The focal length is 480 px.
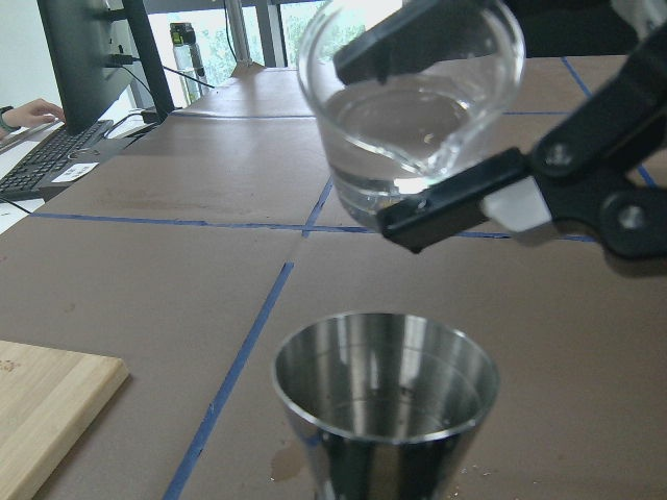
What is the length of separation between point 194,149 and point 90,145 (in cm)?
45.8

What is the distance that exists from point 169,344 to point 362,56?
0.363 m

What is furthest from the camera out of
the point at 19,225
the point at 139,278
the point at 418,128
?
the point at 19,225

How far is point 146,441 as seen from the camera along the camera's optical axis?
0.343 metres

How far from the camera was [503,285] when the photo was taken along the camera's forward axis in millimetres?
452

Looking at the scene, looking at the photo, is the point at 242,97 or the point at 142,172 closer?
the point at 142,172

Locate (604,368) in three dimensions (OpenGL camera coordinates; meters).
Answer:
(0.202, -0.086, -0.361)

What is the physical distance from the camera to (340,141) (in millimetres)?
126

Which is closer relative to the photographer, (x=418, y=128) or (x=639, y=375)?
(x=418, y=128)

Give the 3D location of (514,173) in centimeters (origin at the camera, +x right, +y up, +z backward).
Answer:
(4.3, 1.9, -11.7)

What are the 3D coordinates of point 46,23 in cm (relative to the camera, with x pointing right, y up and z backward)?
(-43.8, 35.0, -73.3)

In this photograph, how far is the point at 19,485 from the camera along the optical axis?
0.302 meters

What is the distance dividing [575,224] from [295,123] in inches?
32.47

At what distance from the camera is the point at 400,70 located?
12.1 cm

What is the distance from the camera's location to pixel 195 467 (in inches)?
12.69

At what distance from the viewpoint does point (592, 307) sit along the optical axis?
41.6 cm

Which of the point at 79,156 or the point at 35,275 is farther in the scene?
the point at 79,156

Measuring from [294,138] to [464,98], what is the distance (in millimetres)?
734

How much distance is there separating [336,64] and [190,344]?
35.0 cm

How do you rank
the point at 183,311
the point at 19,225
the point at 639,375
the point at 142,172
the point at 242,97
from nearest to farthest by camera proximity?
the point at 639,375, the point at 183,311, the point at 19,225, the point at 142,172, the point at 242,97

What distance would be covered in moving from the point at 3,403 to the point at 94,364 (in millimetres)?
66

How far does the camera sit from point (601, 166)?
0.108 m

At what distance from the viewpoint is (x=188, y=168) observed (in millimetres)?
755
